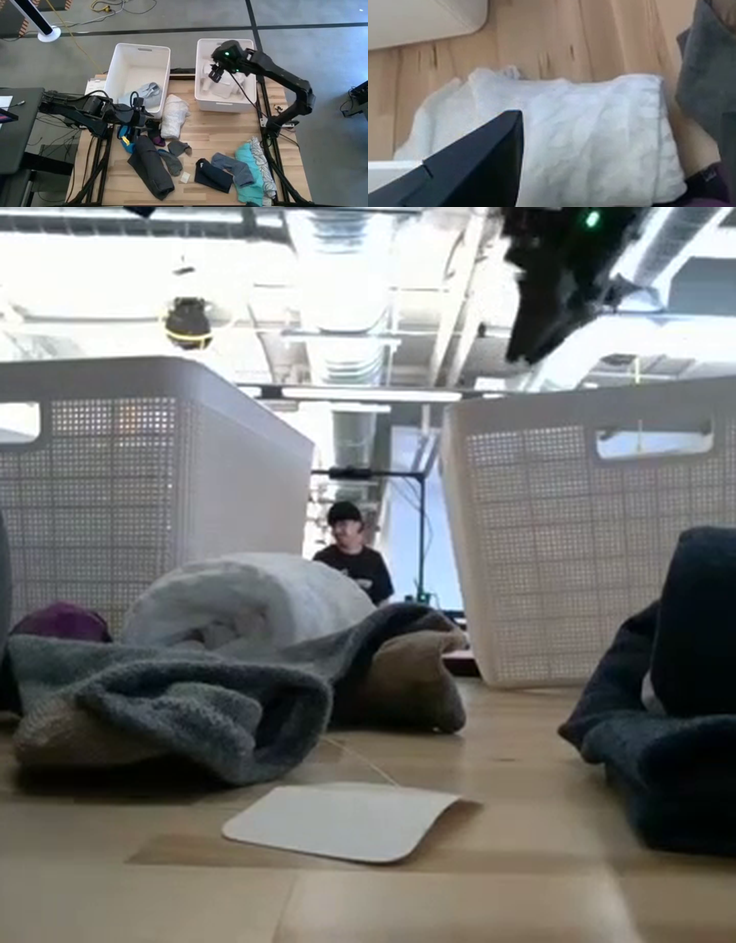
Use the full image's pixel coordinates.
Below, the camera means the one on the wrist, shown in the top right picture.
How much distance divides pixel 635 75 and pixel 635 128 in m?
0.048

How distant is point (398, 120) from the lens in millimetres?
484

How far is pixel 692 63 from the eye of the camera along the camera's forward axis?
0.352 m

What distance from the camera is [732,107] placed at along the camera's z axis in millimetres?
341

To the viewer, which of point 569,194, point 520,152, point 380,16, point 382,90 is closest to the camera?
point 520,152

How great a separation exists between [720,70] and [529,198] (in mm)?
186

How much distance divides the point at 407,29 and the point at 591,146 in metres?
0.245

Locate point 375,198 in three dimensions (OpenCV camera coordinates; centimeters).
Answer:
(-2.7, 1.4, 6.9)

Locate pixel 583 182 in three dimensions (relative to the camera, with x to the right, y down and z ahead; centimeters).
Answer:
(2.4, 5.7, 31.8)

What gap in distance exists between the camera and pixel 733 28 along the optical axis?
1.237ft

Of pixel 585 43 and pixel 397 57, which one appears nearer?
pixel 585 43

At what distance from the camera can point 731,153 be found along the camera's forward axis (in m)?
0.098

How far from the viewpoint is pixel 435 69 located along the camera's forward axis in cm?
48.7

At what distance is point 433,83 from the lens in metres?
0.483

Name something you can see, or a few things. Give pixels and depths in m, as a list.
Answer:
- white knit [569, 140]: 0.314 m

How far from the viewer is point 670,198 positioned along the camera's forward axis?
0.317 metres

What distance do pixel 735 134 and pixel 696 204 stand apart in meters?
0.239
